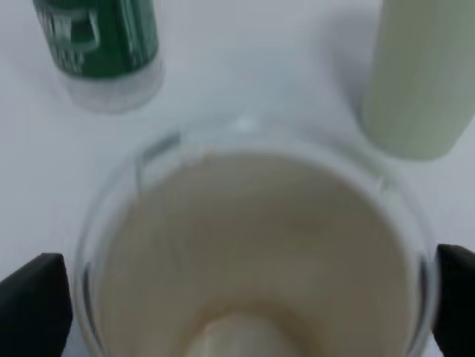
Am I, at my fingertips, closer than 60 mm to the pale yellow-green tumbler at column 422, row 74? no
